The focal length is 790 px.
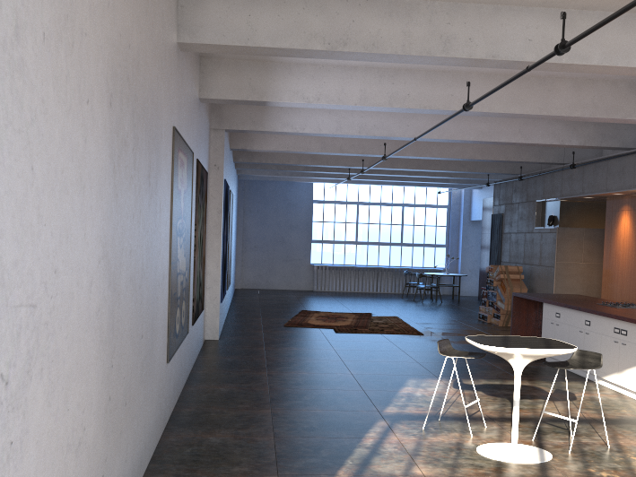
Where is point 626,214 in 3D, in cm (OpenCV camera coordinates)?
(546, -42, 1412)

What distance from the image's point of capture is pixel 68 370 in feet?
10.6

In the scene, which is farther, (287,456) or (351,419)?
(351,419)

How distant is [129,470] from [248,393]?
12.6ft

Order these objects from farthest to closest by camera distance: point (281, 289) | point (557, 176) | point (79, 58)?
point (281, 289) > point (557, 176) > point (79, 58)

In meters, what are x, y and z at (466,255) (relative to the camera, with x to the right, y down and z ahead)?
(4.93, 0.59, 26.33)

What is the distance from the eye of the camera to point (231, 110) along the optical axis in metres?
13.0

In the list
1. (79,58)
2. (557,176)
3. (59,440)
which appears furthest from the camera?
(557,176)

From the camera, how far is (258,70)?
33.5ft

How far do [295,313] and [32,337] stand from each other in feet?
51.2

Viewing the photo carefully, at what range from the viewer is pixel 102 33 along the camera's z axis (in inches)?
149

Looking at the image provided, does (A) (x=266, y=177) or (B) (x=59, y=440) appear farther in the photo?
(A) (x=266, y=177)

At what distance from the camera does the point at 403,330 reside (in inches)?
605

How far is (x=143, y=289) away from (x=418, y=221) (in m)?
21.8

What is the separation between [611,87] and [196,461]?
7.57 m

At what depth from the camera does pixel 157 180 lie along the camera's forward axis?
604 cm

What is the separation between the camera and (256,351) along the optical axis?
12.0 meters

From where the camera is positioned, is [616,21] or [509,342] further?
[616,21]

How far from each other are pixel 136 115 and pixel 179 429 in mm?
3255

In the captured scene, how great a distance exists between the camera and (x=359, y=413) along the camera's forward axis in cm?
792

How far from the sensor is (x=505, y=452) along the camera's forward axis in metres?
6.62

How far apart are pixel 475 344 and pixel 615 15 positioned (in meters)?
2.67

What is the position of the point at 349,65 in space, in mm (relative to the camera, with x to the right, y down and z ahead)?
(398, -2203, 10298)
